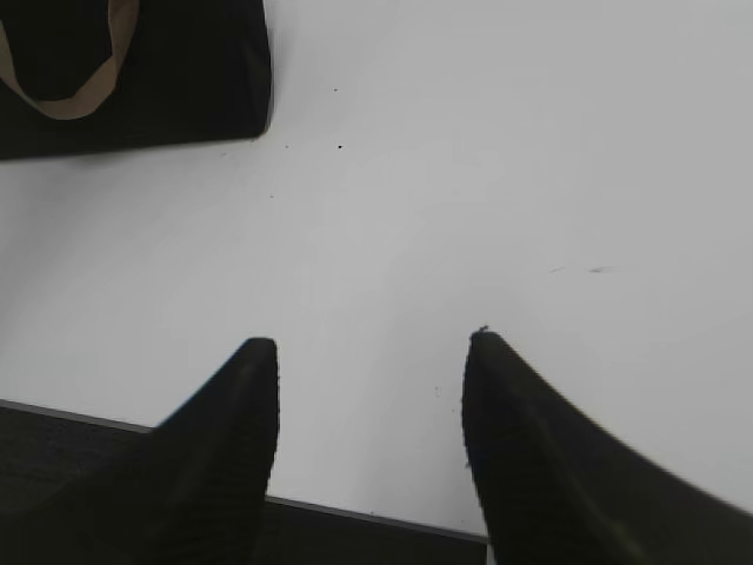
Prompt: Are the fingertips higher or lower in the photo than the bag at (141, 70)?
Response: lower

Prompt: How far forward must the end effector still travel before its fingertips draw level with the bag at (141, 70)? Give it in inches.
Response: 12.5 in

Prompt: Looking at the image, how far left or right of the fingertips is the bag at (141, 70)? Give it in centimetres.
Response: 15.1 cm to the left

